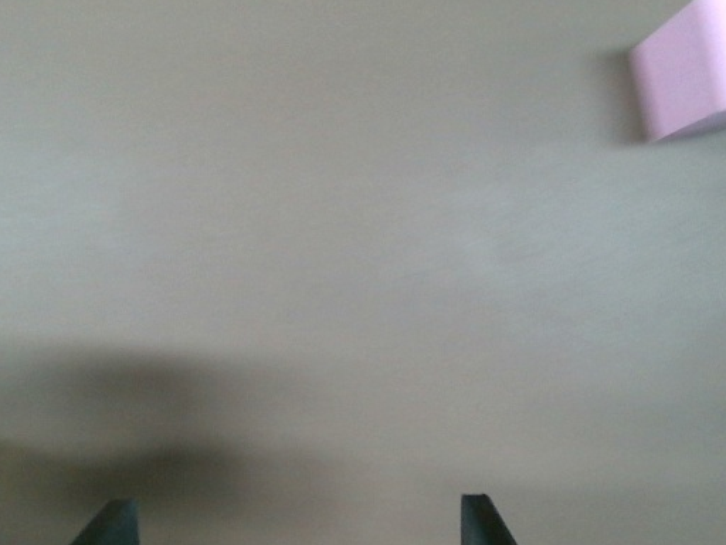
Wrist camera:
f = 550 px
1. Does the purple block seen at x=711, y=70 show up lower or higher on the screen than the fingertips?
Higher.
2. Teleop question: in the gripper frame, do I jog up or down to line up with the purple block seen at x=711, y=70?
Up.
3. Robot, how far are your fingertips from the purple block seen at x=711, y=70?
12 inches.
